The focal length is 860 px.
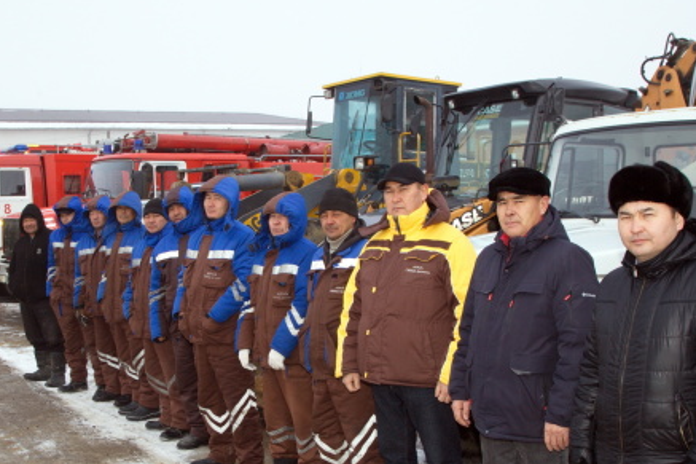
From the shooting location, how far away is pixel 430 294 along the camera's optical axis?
4.30 metres

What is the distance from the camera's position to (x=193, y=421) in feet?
22.0

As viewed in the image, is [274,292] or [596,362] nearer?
[596,362]

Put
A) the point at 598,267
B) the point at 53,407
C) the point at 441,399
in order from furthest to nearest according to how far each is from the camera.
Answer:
1. the point at 53,407
2. the point at 598,267
3. the point at 441,399

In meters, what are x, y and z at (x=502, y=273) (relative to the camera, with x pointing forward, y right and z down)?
(3.87, 0.68, 0.19)

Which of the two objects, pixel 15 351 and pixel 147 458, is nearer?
pixel 147 458

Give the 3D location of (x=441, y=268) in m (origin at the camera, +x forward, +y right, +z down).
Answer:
(4.31, 0.46, 0.18)

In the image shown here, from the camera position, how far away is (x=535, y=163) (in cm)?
800

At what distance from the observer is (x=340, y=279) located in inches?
193

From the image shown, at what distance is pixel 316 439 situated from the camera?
5.23 metres

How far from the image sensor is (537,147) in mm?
8143

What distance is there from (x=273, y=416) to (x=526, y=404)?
2321mm

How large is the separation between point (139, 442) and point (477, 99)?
4814mm

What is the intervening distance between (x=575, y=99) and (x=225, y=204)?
13.9 feet

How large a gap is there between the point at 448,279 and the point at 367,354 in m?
0.57

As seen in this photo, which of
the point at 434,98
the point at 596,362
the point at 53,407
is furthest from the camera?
the point at 434,98

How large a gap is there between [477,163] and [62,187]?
10.2 m

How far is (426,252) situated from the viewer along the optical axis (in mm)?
4347

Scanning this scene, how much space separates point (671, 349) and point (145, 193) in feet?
40.9

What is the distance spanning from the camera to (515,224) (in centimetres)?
385

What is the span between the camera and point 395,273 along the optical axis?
438 cm

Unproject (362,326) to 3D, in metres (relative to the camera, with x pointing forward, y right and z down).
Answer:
(4.48, 0.07, 0.49)

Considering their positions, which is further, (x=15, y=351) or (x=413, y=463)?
(x=15, y=351)
